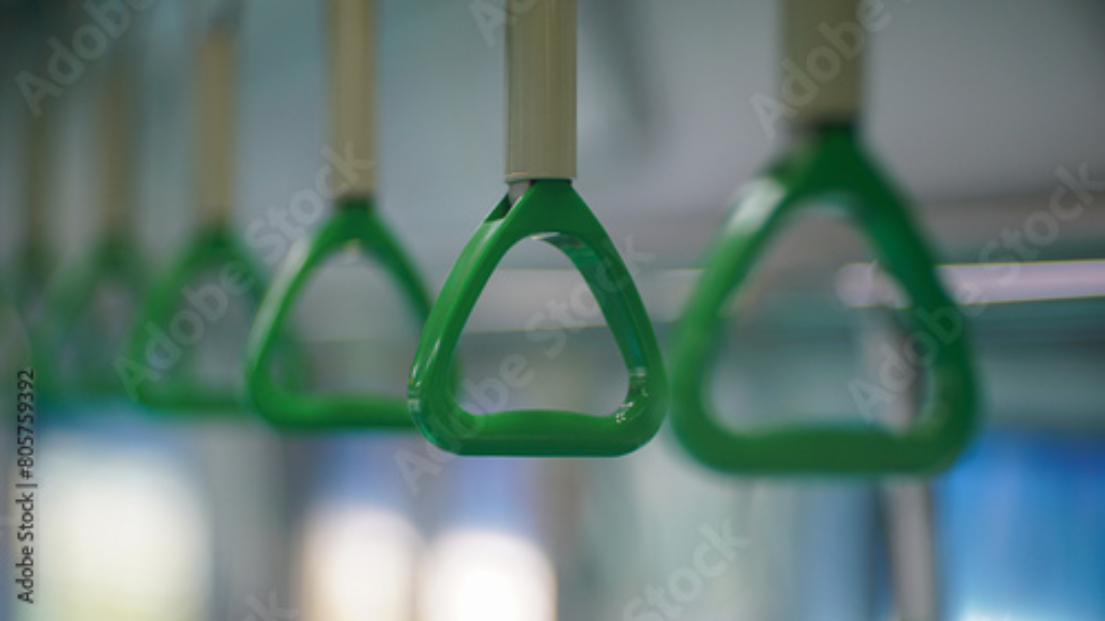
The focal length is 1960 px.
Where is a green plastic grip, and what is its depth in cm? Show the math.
Location: (898, 255)
Endpoints: (809, 140), (836, 471)
Span in pixels = √((836 − 809)² + (471 − 140)²) = 332 px
True span ≈ 15.2 cm
Distance = focal length × true span / span in pixels = 1960 × 15.2 / 332 = 89.7 cm
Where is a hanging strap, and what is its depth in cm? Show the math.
Location: (217, 124)
Endpoints: (215, 224), (217, 23)
Span in pixels = √((217 − 215)² + (224 − 23)²) = 201 px
True span ≈ 13.6 cm
Distance = focal length × true span / span in pixels = 1960 × 13.6 / 201 = 132.6 cm
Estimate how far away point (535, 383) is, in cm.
159.4
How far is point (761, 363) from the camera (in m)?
1.41
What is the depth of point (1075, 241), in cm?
121.2
